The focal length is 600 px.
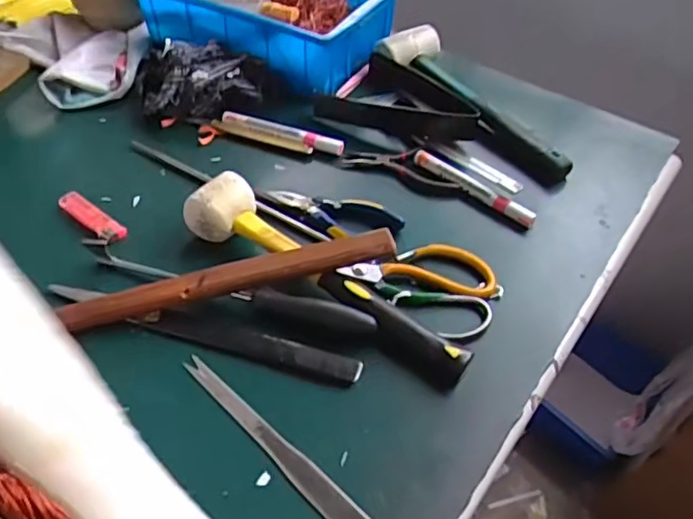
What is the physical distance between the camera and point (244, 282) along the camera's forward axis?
482 millimetres

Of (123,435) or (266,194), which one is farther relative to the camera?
(266,194)

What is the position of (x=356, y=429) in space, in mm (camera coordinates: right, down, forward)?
(7, 124, 440)

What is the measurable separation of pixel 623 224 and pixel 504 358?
202 millimetres

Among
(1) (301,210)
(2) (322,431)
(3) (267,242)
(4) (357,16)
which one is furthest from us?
(4) (357,16)

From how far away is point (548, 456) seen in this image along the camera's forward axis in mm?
1174

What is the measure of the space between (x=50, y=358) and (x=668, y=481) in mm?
1063

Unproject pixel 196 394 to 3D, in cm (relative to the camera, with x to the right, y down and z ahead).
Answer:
(-11.3, 10.2, 45.5)

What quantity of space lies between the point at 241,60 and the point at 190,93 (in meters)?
0.072

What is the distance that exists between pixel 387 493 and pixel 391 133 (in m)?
0.412

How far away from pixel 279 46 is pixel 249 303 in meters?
0.349

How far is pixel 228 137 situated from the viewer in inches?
26.11

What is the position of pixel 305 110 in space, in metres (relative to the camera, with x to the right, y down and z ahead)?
(-0.046, -0.170, 0.689)

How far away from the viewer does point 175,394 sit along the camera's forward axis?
1.484 feet

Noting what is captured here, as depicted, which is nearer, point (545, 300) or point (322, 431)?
point (322, 431)

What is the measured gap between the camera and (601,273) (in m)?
0.553

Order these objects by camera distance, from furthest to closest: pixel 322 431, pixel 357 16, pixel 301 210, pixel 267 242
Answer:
pixel 357 16 → pixel 301 210 → pixel 267 242 → pixel 322 431

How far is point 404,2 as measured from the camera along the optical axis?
1151 millimetres

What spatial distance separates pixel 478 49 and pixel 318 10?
41.2 cm

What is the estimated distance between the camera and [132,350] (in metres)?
0.470

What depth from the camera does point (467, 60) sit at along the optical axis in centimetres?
108.8

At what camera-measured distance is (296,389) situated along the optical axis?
455 mm

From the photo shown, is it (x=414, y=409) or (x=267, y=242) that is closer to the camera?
(x=414, y=409)
